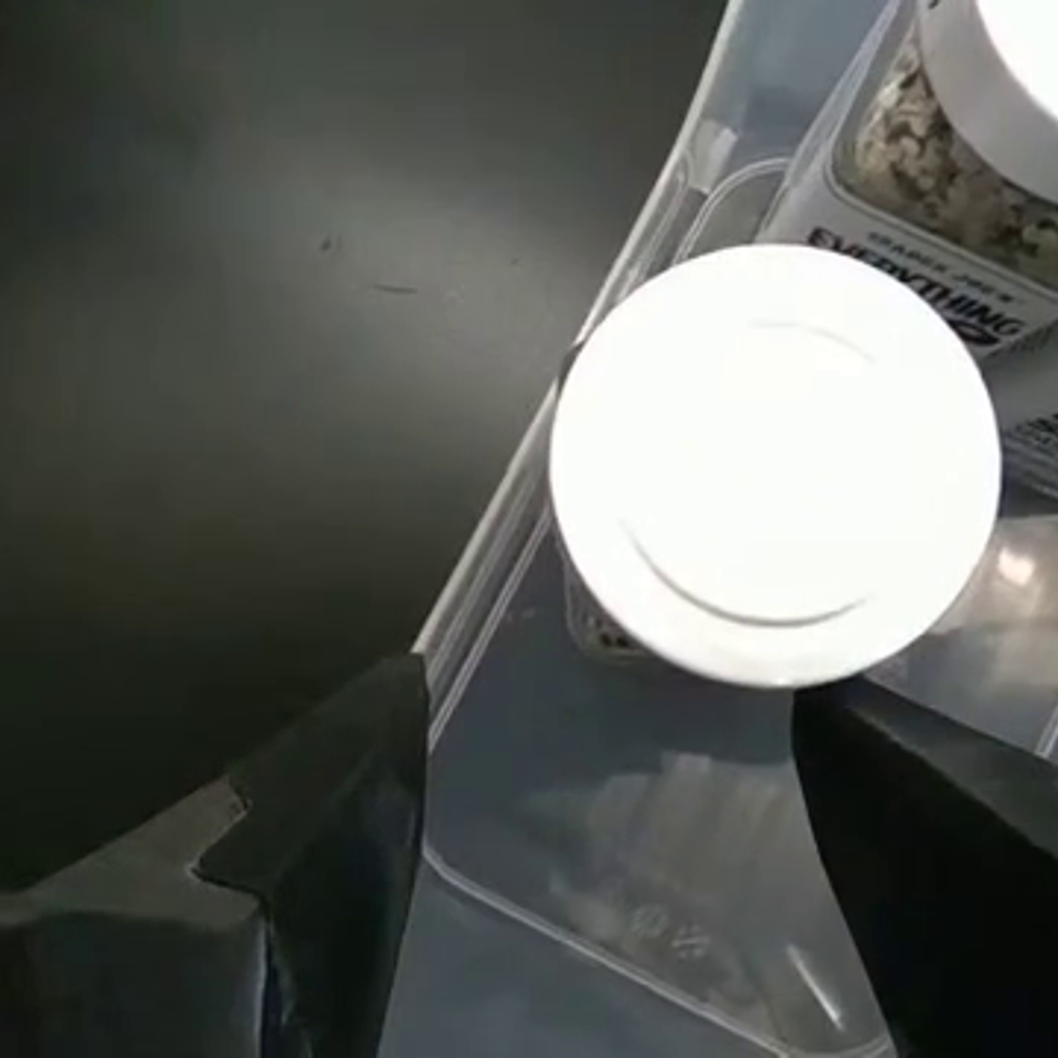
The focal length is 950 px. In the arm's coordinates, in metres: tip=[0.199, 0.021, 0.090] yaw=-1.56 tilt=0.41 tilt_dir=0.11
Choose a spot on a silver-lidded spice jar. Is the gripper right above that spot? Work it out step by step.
Silver-lidded spice jar: pixel (1030, 127)
Going straight down, the gripper lands at: (594, 642)
Error right in the image ≈ 0.043 m
Error up in the image ≈ 0.061 m
Image right, in the arm's axes = (cos(yaw), sin(yaw)) = (cos(-1.56), sin(-1.56)) = (0.011, -1.000)
Image up, in the arm's axes = (-sin(yaw), cos(yaw)) = (1.000, 0.011)
Move = error right × image right + error up × image up = 0.043 × (0.011, -1.000) + 0.061 × (1.000, 0.011) = (0.061, -0.042) m
Goal = tip + move = (0.199, 0.021) + (0.061, -0.042) = (0.260, -0.021) m
Distance to move = √(0.061² + (-0.042)²) = 0.074 m
Lined up (within 0.02 m)? 0.074 ≥ 0.02, so no
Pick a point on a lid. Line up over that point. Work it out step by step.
Lid: pixel (777, 451)
Going straight down, the gripper lands at: (594, 642)
Error right in the image ≈ 0.014 m
Error up in the image ≈ 0.026 m
Image right, in the arm's axes = (cos(yaw), sin(yaw)) = (cos(-1.56), sin(-1.56)) = (0.011, -1.000)
Image up, in the arm's axes = (-sin(yaw), cos(yaw)) = (1.000, 0.011)
Move = error right × image right + error up × image up = 0.014 × (0.011, -1.000) + 0.026 × (1.000, 0.011) = (0.026, -0.014) m
Goal = tip + move = (0.199, 0.021) + (0.026, -0.014) = (0.225, 0.007) m
Distance to move = √(0.026² + (-0.014)²) = 0.030 m
Lined up before the move (within 0.02 m)? 0.030 ≥ 0.02, so no
